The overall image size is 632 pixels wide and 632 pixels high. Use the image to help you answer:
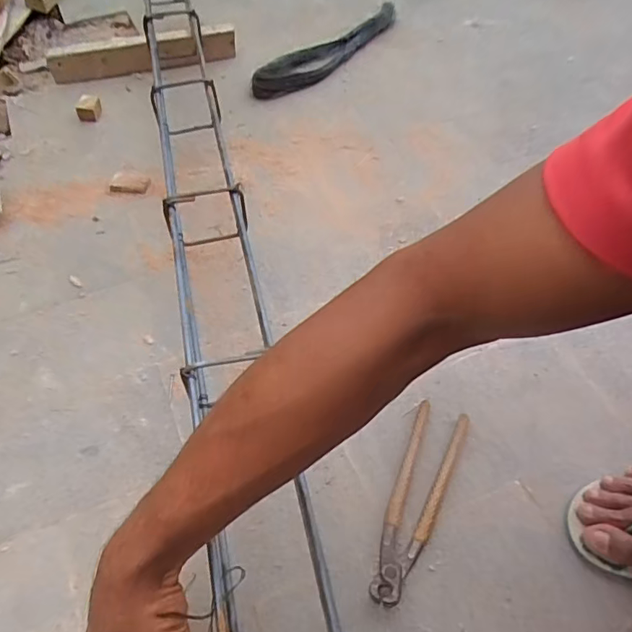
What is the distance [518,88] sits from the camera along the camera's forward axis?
1.06 m

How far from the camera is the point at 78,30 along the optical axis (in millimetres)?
1223

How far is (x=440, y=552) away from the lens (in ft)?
1.62

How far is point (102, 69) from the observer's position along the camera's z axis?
3.452 feet

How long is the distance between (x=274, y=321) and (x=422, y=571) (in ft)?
1.13

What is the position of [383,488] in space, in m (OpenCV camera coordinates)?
(0.071, 0.182, 0.533)

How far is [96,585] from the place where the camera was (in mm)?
314

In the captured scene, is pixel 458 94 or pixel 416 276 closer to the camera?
pixel 416 276

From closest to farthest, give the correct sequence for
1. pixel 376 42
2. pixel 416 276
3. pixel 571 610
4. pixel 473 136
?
1. pixel 416 276
2. pixel 571 610
3. pixel 473 136
4. pixel 376 42

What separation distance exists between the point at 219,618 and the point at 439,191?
694 millimetres

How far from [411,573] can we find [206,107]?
2.439 feet

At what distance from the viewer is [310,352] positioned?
0.916ft

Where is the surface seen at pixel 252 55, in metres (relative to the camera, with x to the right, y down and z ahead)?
(-0.137, -0.557, 1.117)

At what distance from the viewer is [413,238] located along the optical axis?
0.76 metres

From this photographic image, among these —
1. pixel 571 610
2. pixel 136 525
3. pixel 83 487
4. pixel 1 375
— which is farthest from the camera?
pixel 1 375

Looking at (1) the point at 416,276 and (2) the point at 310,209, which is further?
(2) the point at 310,209

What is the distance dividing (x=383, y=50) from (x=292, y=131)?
35.9 cm

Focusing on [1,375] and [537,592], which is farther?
[1,375]

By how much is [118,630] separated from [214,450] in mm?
133

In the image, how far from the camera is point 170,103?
2.779 ft

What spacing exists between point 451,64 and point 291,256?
61.1 centimetres

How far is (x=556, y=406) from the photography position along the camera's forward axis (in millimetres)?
595

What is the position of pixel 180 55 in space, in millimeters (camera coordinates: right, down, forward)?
(-272, -521, 1043)
